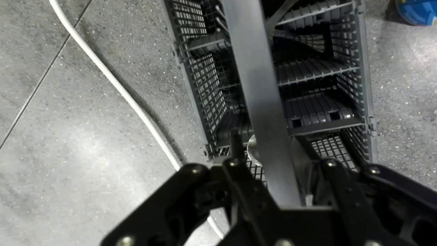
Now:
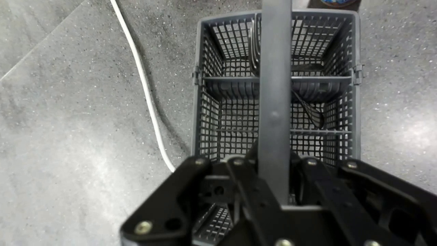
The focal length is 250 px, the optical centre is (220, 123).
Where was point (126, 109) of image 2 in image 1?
[155, 184]
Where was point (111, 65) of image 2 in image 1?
[120, 137]
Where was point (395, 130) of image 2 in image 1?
out of view
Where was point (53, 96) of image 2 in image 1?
[59, 180]
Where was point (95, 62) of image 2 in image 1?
[97, 135]
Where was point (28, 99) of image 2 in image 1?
[29, 186]
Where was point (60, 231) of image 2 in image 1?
out of view
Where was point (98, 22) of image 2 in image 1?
[83, 87]
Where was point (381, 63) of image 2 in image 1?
out of view
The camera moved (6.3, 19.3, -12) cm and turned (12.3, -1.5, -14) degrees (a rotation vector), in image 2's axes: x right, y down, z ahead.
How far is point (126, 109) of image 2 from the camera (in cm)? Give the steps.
Match in image 1: (155, 184)
Lens distortion: small
With the camera's turn undone = (155, 184) rotated by (-12.3, 1.5, 14) degrees = (137, 225)
Parallax in y = 225 - 109 = 116 px
Pixels from centre = 225 - 123 = 102 px
Depth = (focal length × move down - pixels from centre × move ahead) / parallax = (250 × 19.3 - 102 × (-12)) / 116 = (4825 - (-1224)) / 116 = 6049 / 116 = 52.1 cm
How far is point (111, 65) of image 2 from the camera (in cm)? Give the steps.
Match in image 1: (120, 137)
Lens distortion: small
With the camera's turn undone = (120, 137) rotated by (-12.3, 1.5, 14) degrees = (118, 167)
Parallax in y = 167 - 65 = 102 px
Pixels from centre = 167 - 123 = 44 px
Depth = (focal length × move down - pixels from centre × move ahead) / parallax = (250 × 19.3 - 44 × (-12)) / 102 = (4825 - (-528)) / 102 = 5353 / 102 = 52.5 cm
